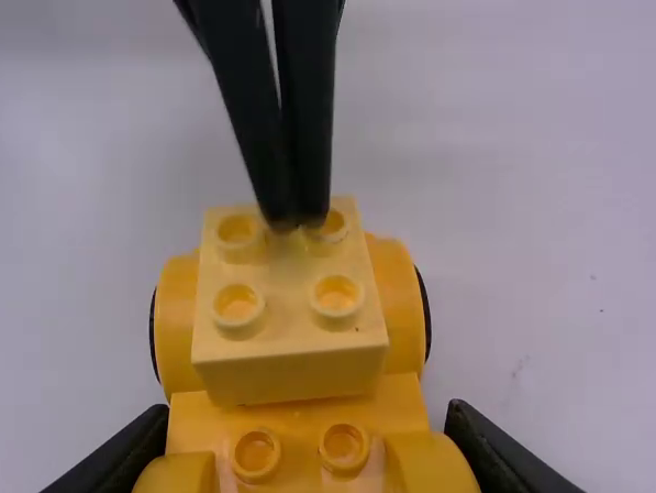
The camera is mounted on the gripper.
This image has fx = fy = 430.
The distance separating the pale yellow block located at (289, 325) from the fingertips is 3 centimetres.
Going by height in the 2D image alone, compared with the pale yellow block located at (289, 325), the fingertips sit lower.
